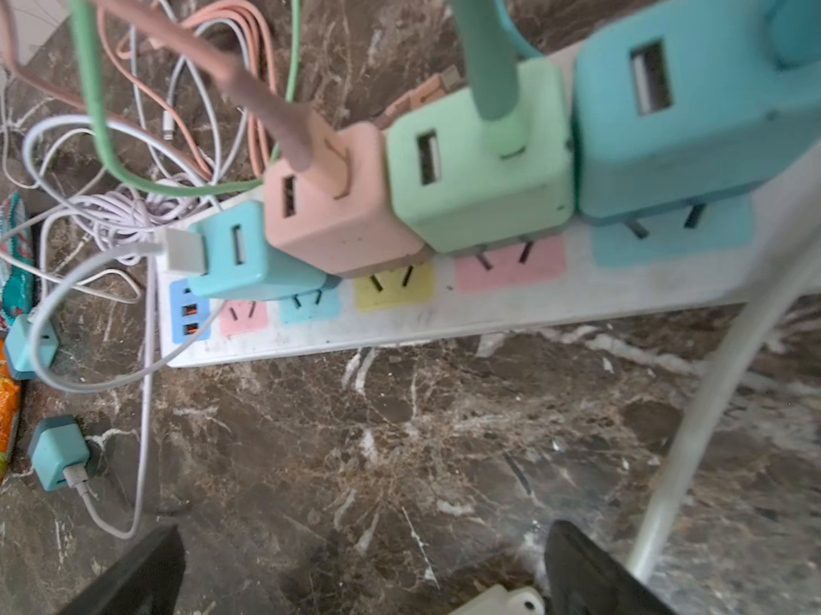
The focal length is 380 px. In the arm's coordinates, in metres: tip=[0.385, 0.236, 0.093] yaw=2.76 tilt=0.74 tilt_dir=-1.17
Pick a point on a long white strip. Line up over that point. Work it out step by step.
Long white strip: at (467, 322)
Going straight down, the gripper lands at: (460, 459)
Offset right in the picture: about 0.013 m
Offset up in the picture: about 0.054 m
Picture right, in the arm's axes = (cos(yaw), sin(yaw)) = (cos(2.76), sin(2.76)) = (-0.928, 0.372)
Picture up, in the arm's axes = (-sin(yaw), cos(yaw)) = (-0.372, -0.928)
Move = offset right * picture right + offset up * picture up = 0.013 * (-0.928, 0.372) + 0.054 * (-0.372, -0.928) = (-0.032, -0.045) m
New position = tip + move = (0.385, 0.236) + (-0.032, -0.045) = (0.353, 0.191) m
Length of the move = sqrt((-0.032)^2 + (-0.045)^2) = 0.055 m
Lined up before moving (within 0.02 m)? 0.055 >= 0.02, so no
